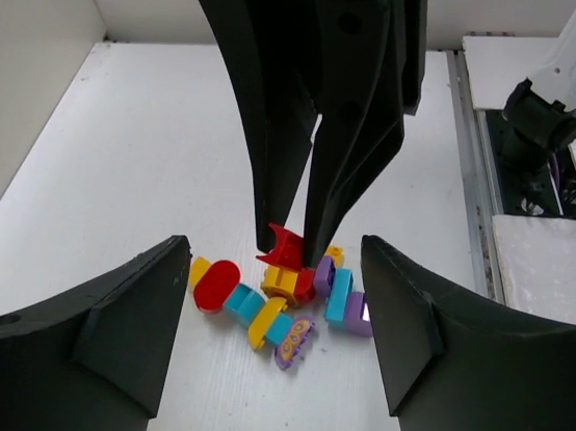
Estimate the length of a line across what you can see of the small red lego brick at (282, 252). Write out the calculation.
True span ≈ 1.6 cm
Edges: (278, 265), (291, 231)
Apparent span = √((291 − 278)² + (265 − 231)²) = 36 px
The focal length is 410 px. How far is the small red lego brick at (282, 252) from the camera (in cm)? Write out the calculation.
Distance = focal length × true span ÷ apparent span = 410 × 1.6 ÷ 36 = 18.2 cm
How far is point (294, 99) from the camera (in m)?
0.177
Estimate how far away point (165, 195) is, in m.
0.607
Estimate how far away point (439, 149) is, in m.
0.624
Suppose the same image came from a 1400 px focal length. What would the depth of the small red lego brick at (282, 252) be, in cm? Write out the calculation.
Distance = focal length × true span ÷ apparent span = 1400 × 1.6 ÷ 36 = 62.2 cm
